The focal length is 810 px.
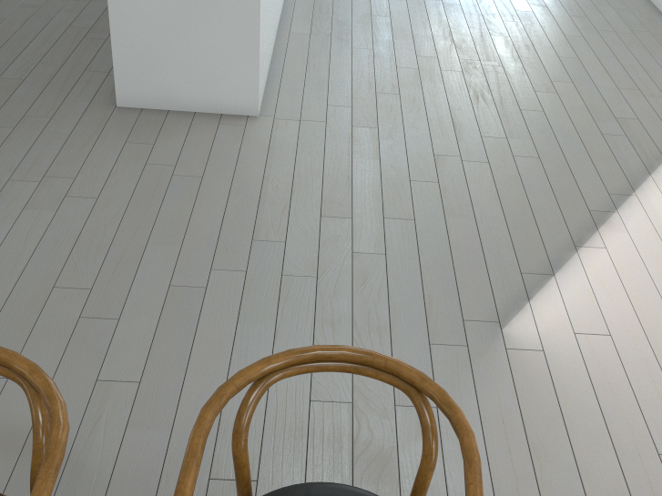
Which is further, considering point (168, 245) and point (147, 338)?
point (168, 245)

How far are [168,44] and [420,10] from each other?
229 cm

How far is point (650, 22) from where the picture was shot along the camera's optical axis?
565 cm

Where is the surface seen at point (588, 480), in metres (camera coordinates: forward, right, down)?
(2.33, 0.74, 0.66)

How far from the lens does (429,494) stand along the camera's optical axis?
2.26 meters

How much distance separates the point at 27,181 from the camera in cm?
342

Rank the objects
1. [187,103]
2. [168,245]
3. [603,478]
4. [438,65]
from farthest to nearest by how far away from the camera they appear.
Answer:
1. [438,65]
2. [187,103]
3. [168,245]
4. [603,478]

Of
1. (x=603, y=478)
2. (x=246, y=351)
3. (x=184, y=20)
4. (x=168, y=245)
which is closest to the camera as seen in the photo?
(x=603, y=478)

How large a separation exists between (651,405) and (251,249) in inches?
59.9

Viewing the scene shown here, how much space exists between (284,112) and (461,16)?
78.7 inches

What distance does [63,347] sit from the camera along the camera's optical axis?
8.67ft

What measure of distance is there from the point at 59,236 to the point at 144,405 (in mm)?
962

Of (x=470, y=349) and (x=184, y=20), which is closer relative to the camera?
(x=470, y=349)

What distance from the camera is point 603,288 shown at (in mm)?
3060

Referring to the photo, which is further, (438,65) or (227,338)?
(438,65)

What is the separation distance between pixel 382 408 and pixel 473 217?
46.6 inches

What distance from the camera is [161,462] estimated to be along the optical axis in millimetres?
2300

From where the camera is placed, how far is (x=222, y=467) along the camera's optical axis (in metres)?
2.30

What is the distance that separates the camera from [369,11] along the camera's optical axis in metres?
5.43

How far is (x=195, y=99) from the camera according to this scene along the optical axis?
400 centimetres

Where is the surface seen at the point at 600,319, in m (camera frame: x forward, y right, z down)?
(2.91, 0.98, 0.26)

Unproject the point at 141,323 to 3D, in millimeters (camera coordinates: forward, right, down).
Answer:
(2753, -632, 251)

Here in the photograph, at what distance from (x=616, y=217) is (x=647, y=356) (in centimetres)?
88
